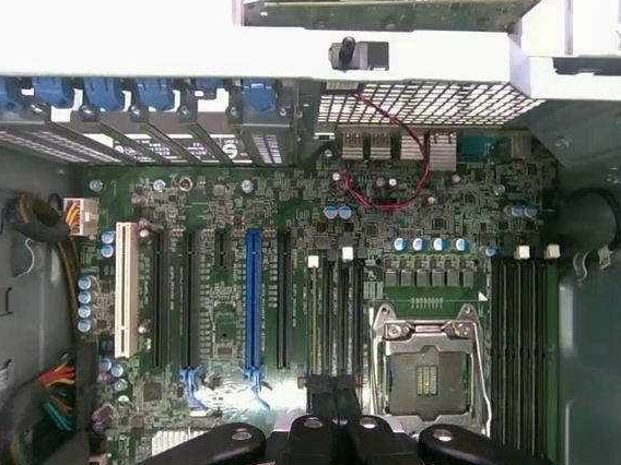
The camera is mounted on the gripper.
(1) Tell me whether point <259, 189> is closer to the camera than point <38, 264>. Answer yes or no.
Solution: No.
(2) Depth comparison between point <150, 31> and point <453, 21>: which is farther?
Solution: Point <453, 21>.
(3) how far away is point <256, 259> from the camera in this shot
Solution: 28.7 cm.
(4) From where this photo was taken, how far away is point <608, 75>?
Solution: 16.3 cm.
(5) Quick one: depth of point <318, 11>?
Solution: 24.0 cm.
